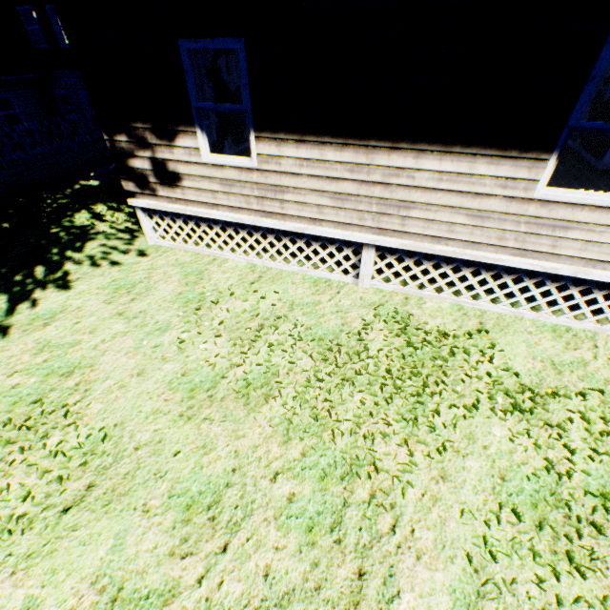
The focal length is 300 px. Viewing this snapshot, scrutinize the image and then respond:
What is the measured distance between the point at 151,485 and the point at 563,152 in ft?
42.1

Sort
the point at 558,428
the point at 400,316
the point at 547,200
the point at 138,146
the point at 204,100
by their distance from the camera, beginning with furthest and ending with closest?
the point at 204,100 → the point at 138,146 → the point at 400,316 → the point at 547,200 → the point at 558,428

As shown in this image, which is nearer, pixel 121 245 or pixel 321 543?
pixel 321 543

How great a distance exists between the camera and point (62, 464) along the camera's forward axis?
129 inches

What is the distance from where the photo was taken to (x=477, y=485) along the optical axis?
3164 millimetres

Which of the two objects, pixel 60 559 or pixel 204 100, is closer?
pixel 60 559

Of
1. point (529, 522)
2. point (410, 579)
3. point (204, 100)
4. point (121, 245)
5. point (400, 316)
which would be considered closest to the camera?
point (410, 579)

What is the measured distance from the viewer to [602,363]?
172 inches

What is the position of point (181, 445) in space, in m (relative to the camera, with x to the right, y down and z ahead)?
(-1.42, 1.61, 3.50)

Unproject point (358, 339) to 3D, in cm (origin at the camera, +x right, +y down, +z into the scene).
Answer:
(83, 53, 468)

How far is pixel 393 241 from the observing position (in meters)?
4.89

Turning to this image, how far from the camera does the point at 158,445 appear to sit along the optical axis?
350 cm

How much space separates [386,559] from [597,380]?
12.3 ft

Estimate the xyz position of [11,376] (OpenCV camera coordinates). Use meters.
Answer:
(-4.09, 0.99, 4.25)

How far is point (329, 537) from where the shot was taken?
284 cm

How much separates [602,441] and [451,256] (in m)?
2.94

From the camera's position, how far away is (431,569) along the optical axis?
2.66 meters

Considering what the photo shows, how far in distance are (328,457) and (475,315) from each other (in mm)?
3494

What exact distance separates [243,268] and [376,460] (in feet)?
14.3

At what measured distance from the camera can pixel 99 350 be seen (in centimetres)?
461

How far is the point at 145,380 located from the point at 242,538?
93.7 inches

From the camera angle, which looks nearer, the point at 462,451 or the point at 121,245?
the point at 462,451

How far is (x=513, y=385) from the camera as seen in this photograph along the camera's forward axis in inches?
161
